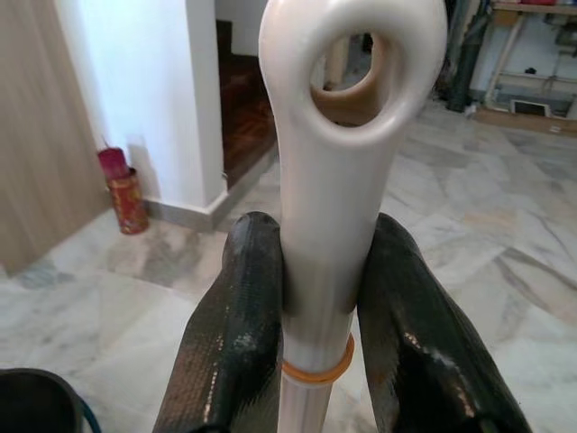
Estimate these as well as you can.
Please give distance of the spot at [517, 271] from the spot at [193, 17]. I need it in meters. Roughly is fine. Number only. 1.26
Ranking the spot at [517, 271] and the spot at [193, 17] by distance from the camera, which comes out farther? spot at [517, 271]
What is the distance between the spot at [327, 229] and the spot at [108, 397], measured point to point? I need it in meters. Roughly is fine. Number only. 0.97
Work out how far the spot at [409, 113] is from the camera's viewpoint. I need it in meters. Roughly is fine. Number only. 0.06
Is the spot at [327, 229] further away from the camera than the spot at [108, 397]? No
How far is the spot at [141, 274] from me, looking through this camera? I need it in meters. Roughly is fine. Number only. 1.13
